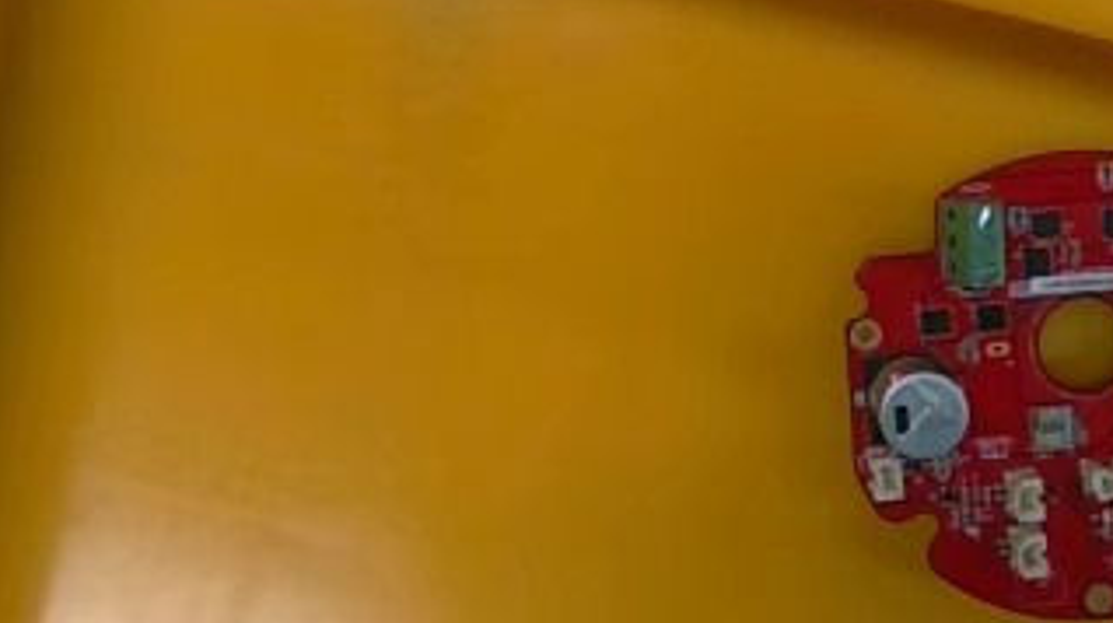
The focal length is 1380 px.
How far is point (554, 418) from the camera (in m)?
0.276
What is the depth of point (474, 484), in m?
0.279
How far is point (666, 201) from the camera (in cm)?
26.7
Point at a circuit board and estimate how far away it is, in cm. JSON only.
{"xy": [1083, 383], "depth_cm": 26.9}
